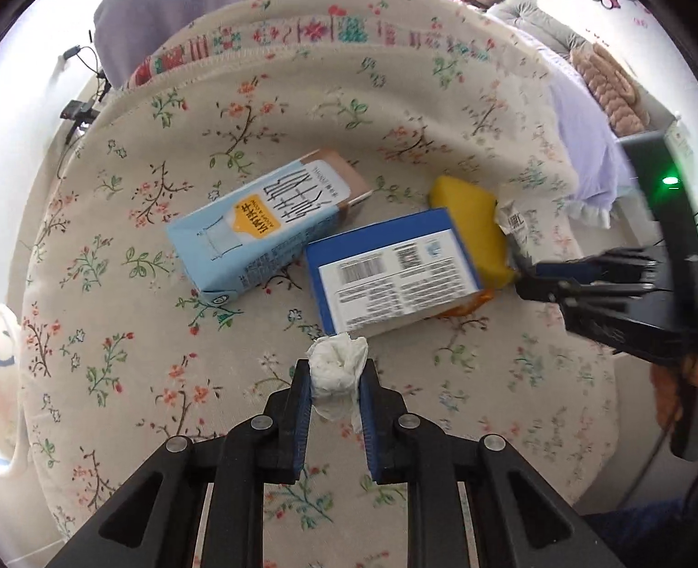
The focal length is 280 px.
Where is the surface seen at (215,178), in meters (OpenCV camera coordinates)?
(-0.102, -0.083, 0.190)

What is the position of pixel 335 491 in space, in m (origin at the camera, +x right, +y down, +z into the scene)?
(-0.007, 0.122, 0.133)

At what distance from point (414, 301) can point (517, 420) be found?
14.5 cm

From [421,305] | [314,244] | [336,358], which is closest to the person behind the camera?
[336,358]

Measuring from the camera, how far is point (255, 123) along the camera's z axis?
160mm

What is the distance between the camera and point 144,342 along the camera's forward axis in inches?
5.45

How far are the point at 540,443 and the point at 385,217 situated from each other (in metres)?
0.24

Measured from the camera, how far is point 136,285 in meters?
0.15

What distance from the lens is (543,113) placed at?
239 mm

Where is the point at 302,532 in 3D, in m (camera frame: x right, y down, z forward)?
(-0.026, 0.148, 0.117)

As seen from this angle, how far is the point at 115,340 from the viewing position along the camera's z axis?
132 millimetres

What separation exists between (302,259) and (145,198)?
139 mm

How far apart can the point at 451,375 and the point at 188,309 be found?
17.9 centimetres

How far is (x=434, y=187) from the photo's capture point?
22.0 cm

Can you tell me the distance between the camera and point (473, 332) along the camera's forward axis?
19.6 cm

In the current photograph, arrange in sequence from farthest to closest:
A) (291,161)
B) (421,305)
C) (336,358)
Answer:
(291,161)
(421,305)
(336,358)

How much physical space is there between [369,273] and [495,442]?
0.11 m

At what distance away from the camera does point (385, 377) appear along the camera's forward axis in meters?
0.17

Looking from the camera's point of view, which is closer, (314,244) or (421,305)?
(421,305)

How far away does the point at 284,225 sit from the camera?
0.15 m

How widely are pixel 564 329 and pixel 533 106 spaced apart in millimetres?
254

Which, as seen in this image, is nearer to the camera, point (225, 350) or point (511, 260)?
point (225, 350)

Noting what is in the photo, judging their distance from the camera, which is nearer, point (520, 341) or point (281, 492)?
point (281, 492)
